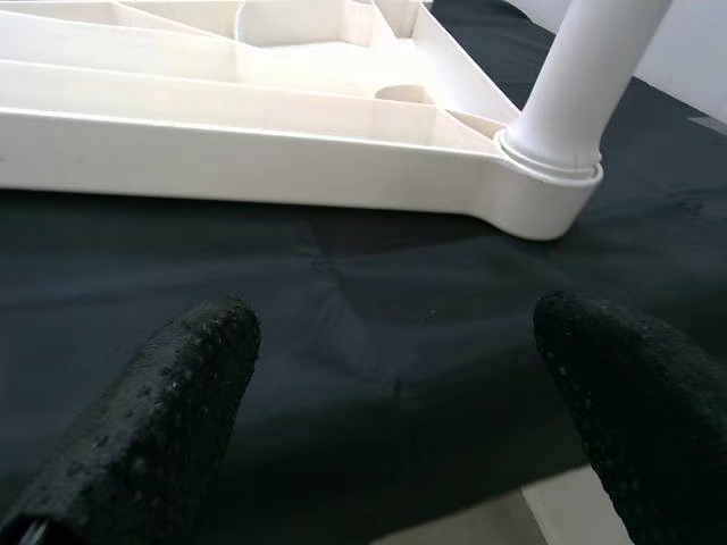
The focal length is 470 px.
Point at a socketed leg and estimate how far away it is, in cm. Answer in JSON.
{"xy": [579, 80], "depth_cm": 21.4}
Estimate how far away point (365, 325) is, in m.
0.19
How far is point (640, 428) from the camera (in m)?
0.07
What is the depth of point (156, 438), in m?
0.06
